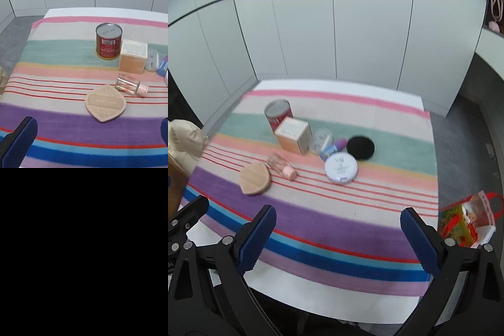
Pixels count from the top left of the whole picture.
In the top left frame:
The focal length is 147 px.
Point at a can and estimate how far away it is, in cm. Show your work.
Position in the image: (108, 43)
Edges: (96, 41), (121, 41)
Apparent size = 121 - 96 = 25 px
Real size ≈ 5.2 cm
Distance from the camera = focal length * real size / apparent size = 147 * 5.2 / 25 = 30.6 cm
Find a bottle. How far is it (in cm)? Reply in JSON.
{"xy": [127, 84], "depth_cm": 26.3}
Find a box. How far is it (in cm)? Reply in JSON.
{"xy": [133, 56], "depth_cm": 26.5}
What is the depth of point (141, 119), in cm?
24.3
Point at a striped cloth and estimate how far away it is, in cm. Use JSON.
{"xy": [75, 127], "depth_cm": 23.6}
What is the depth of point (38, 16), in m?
1.289
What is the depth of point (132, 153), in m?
0.208
